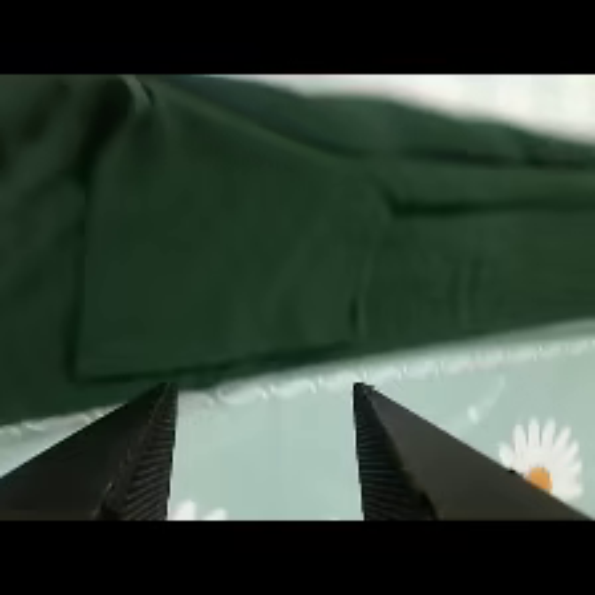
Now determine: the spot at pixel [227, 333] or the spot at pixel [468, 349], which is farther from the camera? the spot at pixel [468, 349]
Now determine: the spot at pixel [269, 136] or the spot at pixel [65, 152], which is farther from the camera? the spot at pixel [269, 136]
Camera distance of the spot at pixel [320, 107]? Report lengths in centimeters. around 39.6 centimeters
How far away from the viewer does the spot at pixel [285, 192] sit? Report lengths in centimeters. around 38.6 centimeters
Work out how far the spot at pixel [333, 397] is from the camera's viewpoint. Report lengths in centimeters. around 40.6 centimeters
